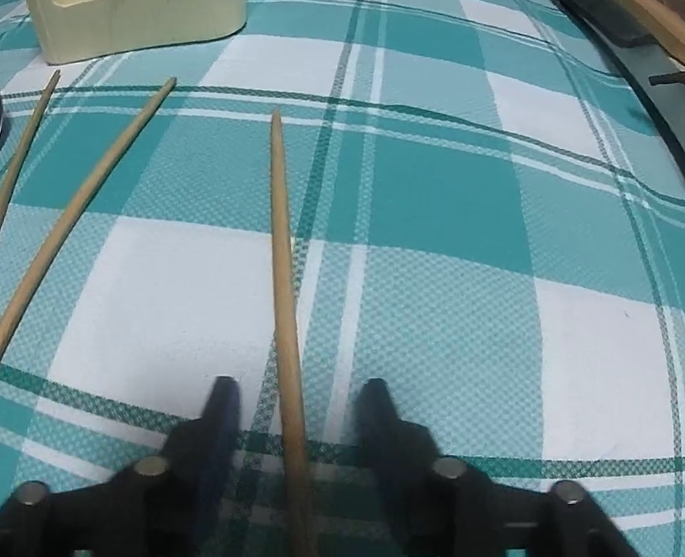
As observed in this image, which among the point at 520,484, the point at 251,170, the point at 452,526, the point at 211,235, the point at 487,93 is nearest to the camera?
the point at 452,526

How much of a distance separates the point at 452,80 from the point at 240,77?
0.433 ft

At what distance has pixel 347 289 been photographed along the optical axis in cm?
14.9

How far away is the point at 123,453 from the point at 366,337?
9.0cm

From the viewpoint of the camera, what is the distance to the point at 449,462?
80 millimetres

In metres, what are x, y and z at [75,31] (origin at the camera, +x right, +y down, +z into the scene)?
(-0.177, -0.171, 0.200)

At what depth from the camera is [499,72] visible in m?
0.25

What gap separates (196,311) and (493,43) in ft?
1.00

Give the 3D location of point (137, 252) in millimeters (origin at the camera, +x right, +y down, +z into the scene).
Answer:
(-80, -10, 146)

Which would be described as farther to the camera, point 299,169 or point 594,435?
point 299,169

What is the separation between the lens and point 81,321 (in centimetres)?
12.8

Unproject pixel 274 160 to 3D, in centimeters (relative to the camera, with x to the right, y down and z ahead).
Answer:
(-3.0, -5.3, 17.9)

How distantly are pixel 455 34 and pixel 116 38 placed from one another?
0.25 metres

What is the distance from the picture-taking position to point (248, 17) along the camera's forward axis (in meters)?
0.26

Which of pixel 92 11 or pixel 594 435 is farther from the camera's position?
pixel 92 11

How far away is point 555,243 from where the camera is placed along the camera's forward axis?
173mm

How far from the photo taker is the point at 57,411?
0.359 feet

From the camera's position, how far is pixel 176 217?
6.18 inches

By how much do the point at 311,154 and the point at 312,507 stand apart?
0.15 meters

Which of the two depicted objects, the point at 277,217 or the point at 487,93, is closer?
the point at 277,217

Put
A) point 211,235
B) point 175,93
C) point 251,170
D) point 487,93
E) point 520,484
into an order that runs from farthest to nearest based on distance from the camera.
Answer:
point 487,93, point 175,93, point 251,170, point 211,235, point 520,484

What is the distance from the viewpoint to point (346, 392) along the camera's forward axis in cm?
12.9

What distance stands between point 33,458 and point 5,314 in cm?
5.7
